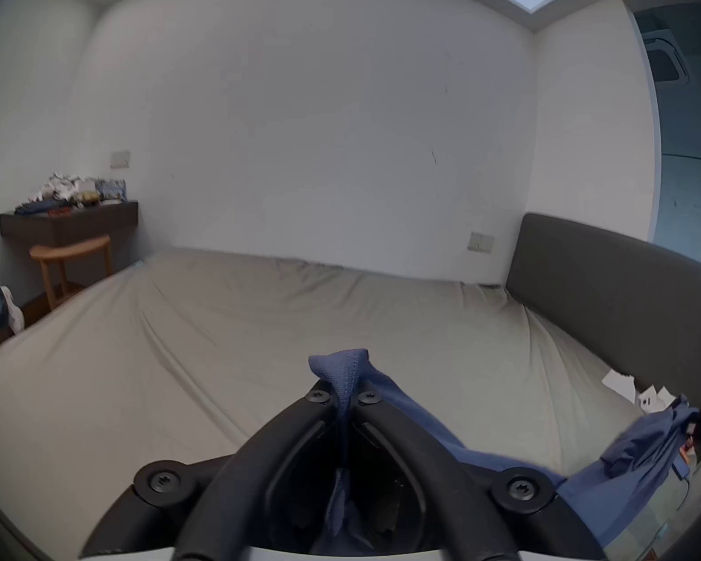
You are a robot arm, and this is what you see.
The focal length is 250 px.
How far does the point at (x=419, y=85) lie from the point of view of this shot in meters? Answer in JSON. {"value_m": 1.026}
which one is more distant the point at (x=252, y=160) or the point at (x=189, y=360)
Answer in JSON. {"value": "point at (x=252, y=160)"}
i need the depth for the point at (x=411, y=144)
Give it in meters. Answer in JSON. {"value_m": 1.137}
I want to know how far the point at (x=257, y=190) is from the camera. Give it in meters. Answer in JSON. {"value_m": 1.154}
